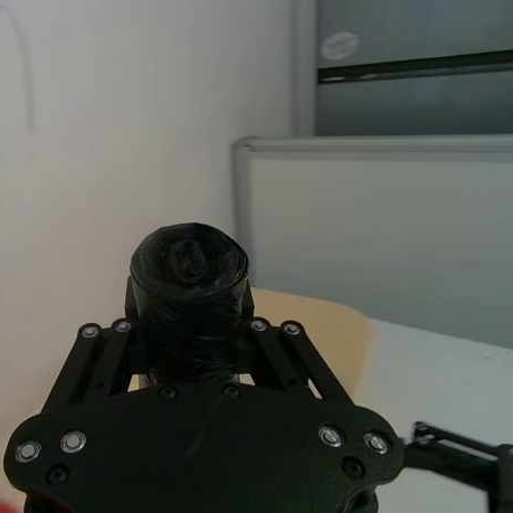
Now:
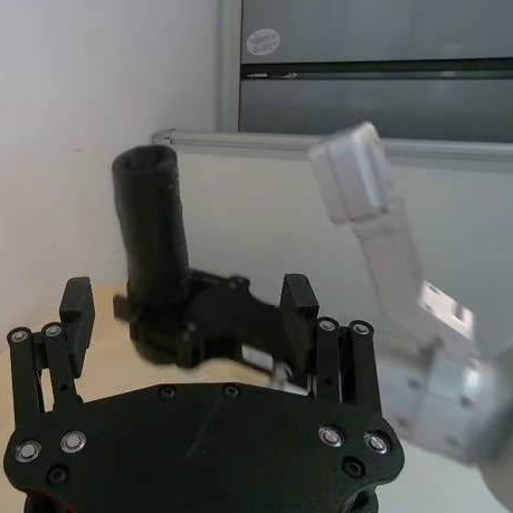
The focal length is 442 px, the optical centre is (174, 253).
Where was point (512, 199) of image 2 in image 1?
out of view
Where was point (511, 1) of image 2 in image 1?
out of view
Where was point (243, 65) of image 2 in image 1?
[319, 69]
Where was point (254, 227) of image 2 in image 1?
[332, 228]
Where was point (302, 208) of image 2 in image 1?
[381, 208]
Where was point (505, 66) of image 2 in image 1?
out of view
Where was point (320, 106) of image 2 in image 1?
[399, 105]
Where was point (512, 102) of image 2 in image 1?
out of view
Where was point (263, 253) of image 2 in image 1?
[341, 253]
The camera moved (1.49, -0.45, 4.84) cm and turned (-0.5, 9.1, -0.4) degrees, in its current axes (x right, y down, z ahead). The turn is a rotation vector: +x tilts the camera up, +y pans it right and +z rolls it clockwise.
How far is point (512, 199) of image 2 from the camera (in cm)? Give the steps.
In image 1: out of view, so can't triangulate
Depth by eye ~ 58.7 cm
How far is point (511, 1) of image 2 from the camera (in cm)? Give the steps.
In image 1: out of view, so can't triangulate
Depth by eye ~ 77.0 cm
